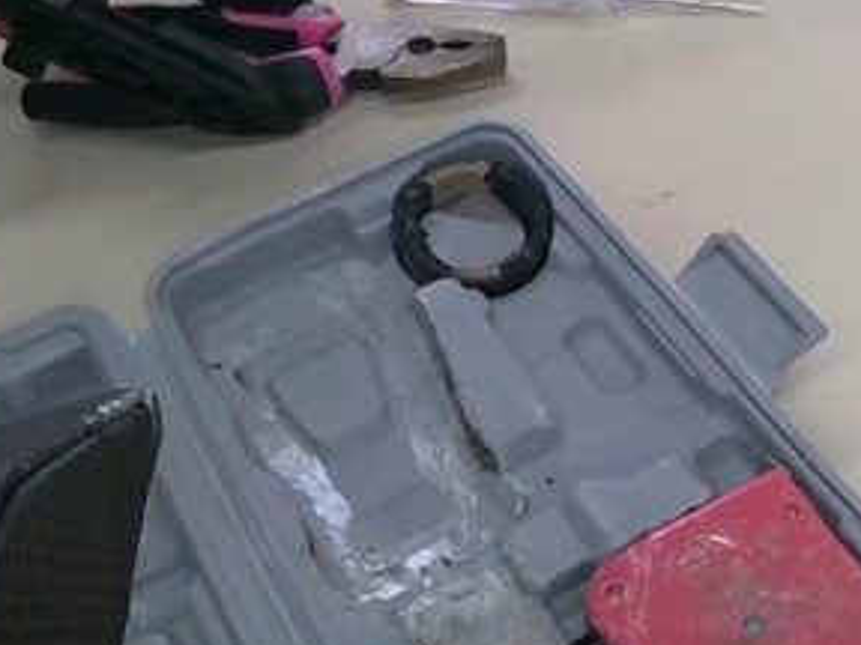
how wide the black tape roll is?
Answer:
~4.4 cm.
Could you work out the distance between the pliers at (133, 67) and the black tape roll at (446, 183)?
Answer:
~9.9 cm.
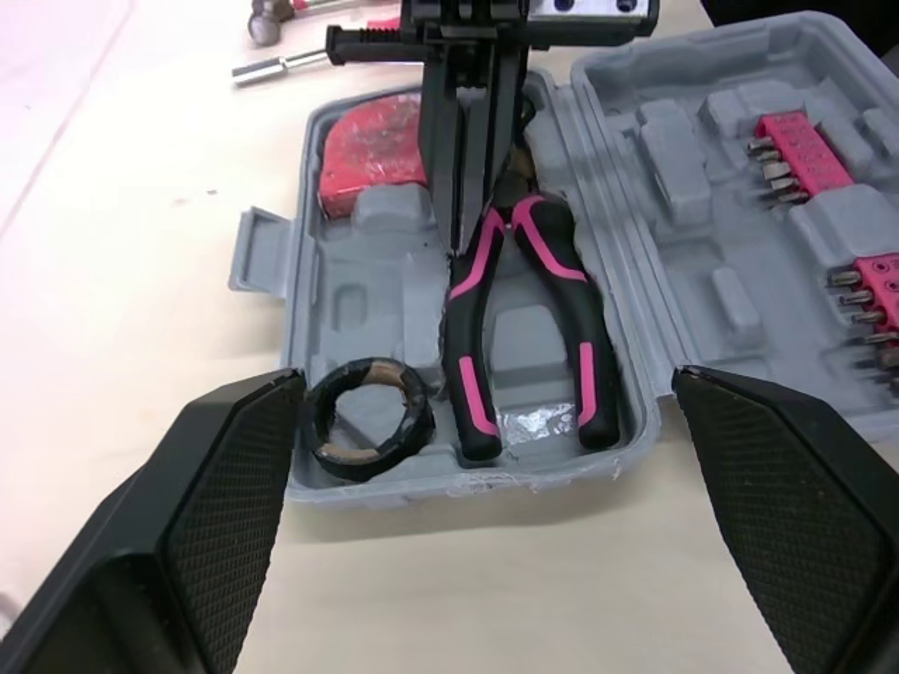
Could you work out the distance between the pliers at (541, 221) and the black tape roll at (351, 464)?
Answer:
~11.2 cm.
